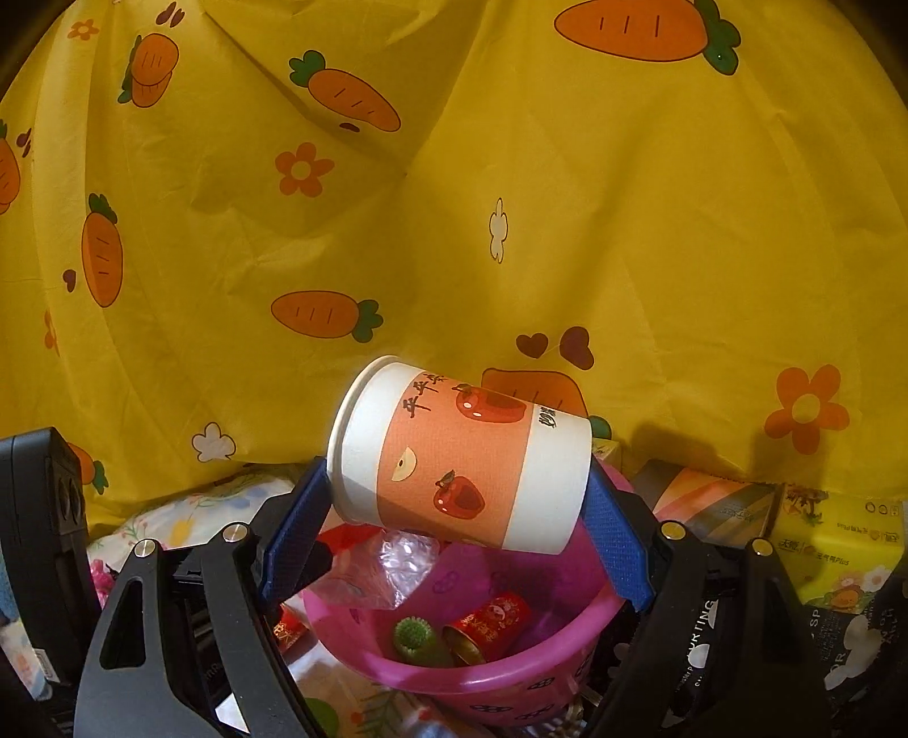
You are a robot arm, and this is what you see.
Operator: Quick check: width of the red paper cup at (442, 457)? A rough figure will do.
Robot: about 0.05m
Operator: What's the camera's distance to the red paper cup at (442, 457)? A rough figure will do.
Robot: about 0.10m
